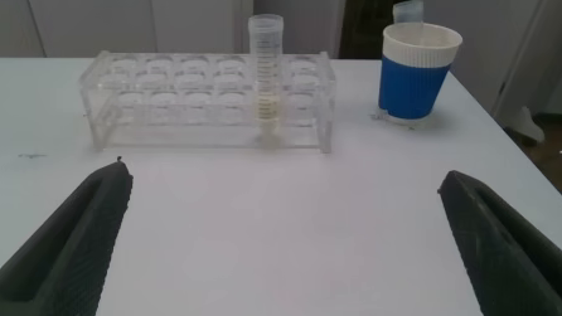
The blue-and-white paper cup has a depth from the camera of 413 mm.
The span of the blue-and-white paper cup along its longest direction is 103 mm.
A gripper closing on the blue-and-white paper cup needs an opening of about 62 mm.
